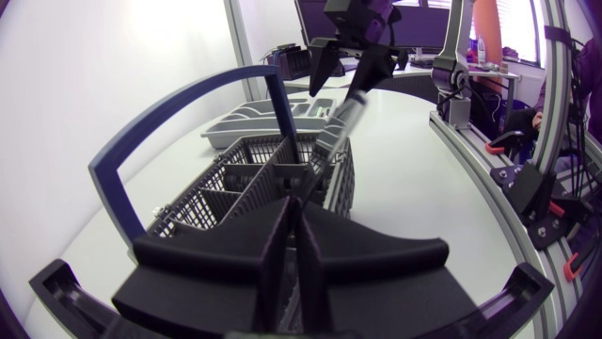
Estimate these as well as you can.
The image puts point (435, 20) at a depth of 126.6 centimeters.
The depth offset of point (246, 156) relative to point (394, 61) is 8.5 centimeters.
Point (421, 79) sits 173.0 centimeters from the camera.
Measured in 3D, the distance from point (246, 156) to point (342, 265) is 29.7 centimeters.
In the real scene, point (163, 254) and point (421, 79) are separated by 226.5 centimeters, point to point.
Measured from the camera, point (342, 265) is 3.6 centimeters away.
The distance from point (394, 61) to point (435, 20) is 184.1 centimeters.
